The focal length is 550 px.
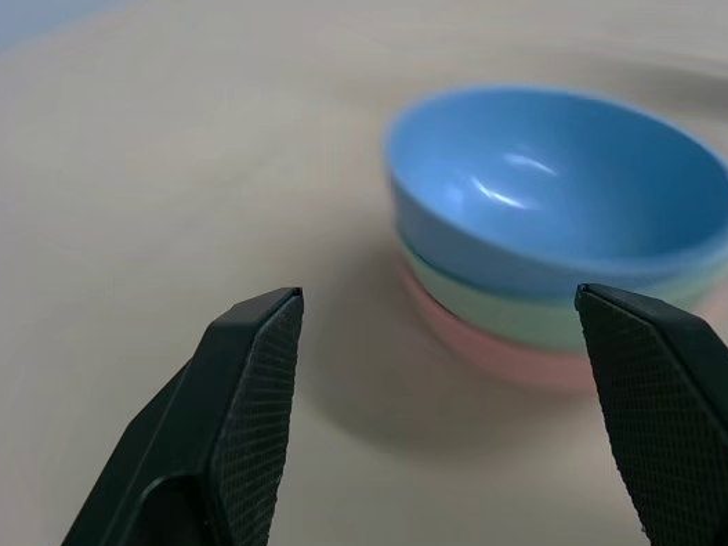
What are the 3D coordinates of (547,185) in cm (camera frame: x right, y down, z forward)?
(9.0, -4.3, 26.2)

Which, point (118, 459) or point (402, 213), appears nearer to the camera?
point (118, 459)

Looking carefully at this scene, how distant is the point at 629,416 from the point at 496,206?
190 mm

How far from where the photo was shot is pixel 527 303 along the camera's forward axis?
17.9 centimetres

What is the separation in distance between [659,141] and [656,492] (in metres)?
0.20

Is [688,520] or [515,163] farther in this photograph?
[515,163]

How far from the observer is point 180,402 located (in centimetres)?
6.6

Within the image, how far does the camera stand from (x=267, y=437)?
7.6 cm

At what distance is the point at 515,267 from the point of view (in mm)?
173

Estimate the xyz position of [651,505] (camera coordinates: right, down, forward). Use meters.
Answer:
(0.040, 0.032, 0.074)

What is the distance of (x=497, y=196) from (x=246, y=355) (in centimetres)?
21.3

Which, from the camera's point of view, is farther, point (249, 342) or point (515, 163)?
point (515, 163)

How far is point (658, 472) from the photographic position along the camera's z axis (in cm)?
7.2

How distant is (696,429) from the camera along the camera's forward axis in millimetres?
63

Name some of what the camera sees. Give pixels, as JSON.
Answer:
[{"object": "pink bowl", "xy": [529, 362]}, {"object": "green bowl", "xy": [556, 318]}]

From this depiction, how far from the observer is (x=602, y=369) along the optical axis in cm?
9.1

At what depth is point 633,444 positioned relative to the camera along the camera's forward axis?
0.08 metres
